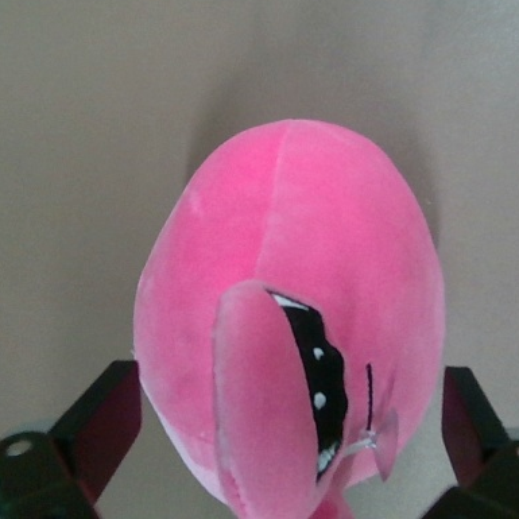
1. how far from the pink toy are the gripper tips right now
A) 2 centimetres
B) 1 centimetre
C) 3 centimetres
C
